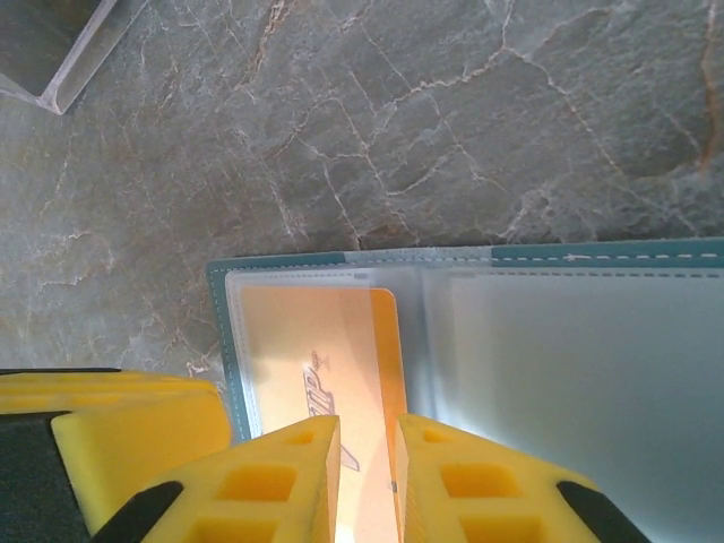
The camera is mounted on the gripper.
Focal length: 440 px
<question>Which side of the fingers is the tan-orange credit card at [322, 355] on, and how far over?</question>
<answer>left: 1.3 cm</answer>
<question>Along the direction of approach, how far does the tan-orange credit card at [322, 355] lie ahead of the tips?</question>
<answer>3.6 cm</answer>
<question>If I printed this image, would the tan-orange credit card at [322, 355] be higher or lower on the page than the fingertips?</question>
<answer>higher</answer>
